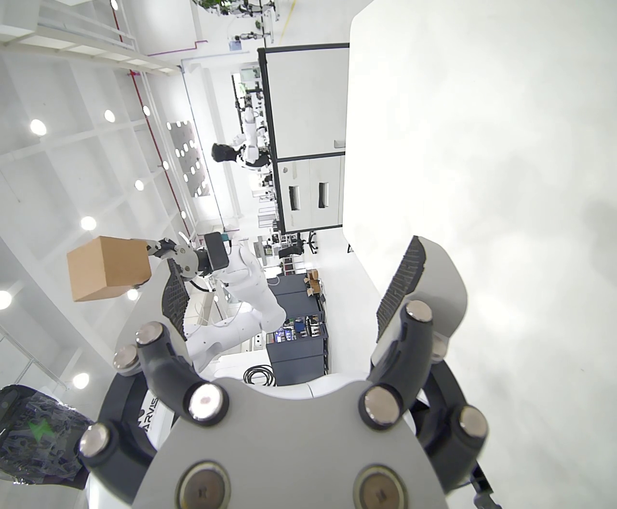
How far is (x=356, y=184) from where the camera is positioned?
2.089ft

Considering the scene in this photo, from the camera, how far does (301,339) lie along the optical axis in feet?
13.70

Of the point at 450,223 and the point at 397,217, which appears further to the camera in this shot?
the point at 397,217

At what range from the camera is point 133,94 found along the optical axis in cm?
478.2

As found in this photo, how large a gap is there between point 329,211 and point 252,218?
5116mm

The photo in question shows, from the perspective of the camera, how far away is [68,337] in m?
3.12

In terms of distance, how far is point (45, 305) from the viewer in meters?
2.85

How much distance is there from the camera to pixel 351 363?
302.0 cm

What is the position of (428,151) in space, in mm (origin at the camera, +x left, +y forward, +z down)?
(-188, 334, -139)

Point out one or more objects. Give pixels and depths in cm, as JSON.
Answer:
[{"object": "carton", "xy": [109, 267], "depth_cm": 33.7}, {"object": "white table", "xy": [482, 120], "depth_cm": 23.8}]

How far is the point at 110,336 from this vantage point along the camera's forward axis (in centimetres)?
370.6

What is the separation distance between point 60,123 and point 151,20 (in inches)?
113.46

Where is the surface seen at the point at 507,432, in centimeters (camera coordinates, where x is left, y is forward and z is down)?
(-24.3, 24.3, 21.9)

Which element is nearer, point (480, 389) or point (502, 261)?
point (502, 261)

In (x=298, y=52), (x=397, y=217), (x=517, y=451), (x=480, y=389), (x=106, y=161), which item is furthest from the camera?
(x=106, y=161)

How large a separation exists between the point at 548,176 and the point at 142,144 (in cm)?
641.5

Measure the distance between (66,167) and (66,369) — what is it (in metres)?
2.88

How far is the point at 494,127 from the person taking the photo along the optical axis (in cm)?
22.5
